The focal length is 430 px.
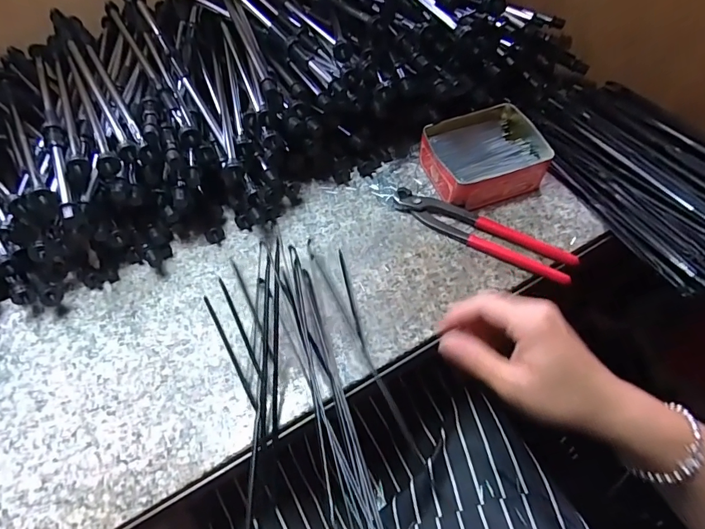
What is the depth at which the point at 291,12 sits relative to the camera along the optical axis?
51.9 centimetres

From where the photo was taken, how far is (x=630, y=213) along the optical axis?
0.458 metres

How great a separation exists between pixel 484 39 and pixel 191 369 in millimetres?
461

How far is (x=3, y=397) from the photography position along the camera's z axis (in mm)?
387

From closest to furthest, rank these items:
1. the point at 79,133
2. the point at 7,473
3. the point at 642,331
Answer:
the point at 7,473 → the point at 79,133 → the point at 642,331

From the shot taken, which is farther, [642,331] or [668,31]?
[642,331]

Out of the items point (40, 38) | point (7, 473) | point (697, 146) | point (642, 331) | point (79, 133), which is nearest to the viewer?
point (7, 473)

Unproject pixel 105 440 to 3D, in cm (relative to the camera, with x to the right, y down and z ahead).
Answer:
(-20.9, 14.9, 36.5)

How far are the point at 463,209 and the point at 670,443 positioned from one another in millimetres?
272

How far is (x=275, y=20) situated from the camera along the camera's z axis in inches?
19.85

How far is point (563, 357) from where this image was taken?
27.9 centimetres

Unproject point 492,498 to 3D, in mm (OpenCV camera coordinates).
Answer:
(152, 253, 467)

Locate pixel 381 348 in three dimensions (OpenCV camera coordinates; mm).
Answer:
(27, 79, 402)

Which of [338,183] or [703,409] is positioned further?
[703,409]

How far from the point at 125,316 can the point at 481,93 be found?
1.437ft

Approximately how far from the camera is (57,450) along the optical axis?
363 mm

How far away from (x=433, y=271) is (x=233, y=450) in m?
0.251

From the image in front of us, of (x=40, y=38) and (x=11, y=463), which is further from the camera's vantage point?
(x=40, y=38)

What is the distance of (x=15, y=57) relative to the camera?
56.1 centimetres

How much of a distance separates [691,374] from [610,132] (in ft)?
2.949

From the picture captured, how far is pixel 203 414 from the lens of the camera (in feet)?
1.229

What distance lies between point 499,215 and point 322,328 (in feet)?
0.783

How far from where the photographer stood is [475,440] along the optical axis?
1.651 feet
